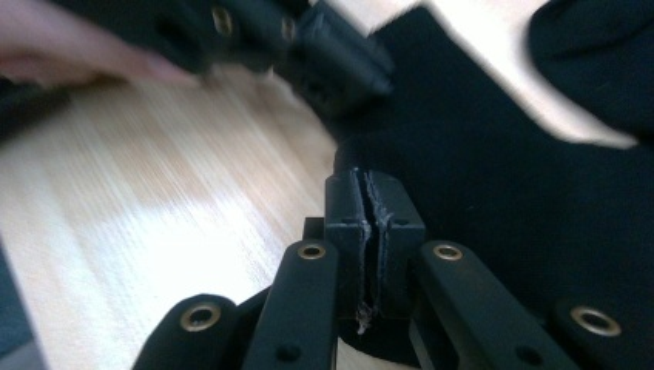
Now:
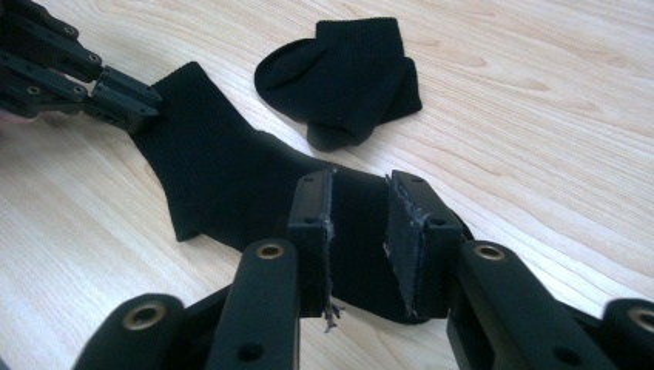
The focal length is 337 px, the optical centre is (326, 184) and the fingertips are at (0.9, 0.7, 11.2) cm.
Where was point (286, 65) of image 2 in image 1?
[597, 17]
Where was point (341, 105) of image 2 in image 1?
out of view
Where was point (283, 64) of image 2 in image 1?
[591, 14]
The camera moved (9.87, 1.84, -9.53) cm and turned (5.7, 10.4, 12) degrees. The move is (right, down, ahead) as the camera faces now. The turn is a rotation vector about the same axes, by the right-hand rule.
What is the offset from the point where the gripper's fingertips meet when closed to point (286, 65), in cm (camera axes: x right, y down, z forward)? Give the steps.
Match in image 1: (597, 17)
Lens distortion: small
Corrected for the turn = (597, 17) rotated by (-5.7, -10.4, -12) degrees = (469, 33)
Disparity in x = 469 - 286 = 183 px
Pixels from centre = 469 - 326 = 143 px
Depth = (focal length · move right - pixels from centre · move ahead) / disparity = (337 · 9.87 - 143 · (-9.53)) / 183 = (3326.19 - (-1362.79)) / 183 = 4688.98 / 183 = 25.6 cm
Right of the camera = (x - centre x) · depth / focal length = (286 - 326) · 25.6 / 337 = -3.0 cm
Down from the camera = (y - centre y) · depth / focal length = (65 - 184) · 25.6 / 337 = -9.0 cm
From the fingertips = (right, down, depth) - fingertips = (-3.0, -9.0, 25.6) - (0.9, 0.7, 11.2) = (-3.9, -9.7, 14.4) cm
Between the fingers? no
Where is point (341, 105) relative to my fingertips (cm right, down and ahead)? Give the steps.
Match in image 1: out of view, so can't triangulate
Depth by eye ≈ 23.3 cm
Right of the camera = (x - centre x) · depth / focal length = (341 - 326) · 23.3 / 337 = 1.0 cm
Down from the camera = (y - centre y) · depth / focal length = (105 - 184) · 23.3 / 337 = -5.5 cm
From the fingertips = (right, down, depth) - fingertips = (1.0, -5.5, 23.3) - (0.9, 0.7, 11.2) = (0.1, -6.2, 12.1) cm
Between the fingers? no
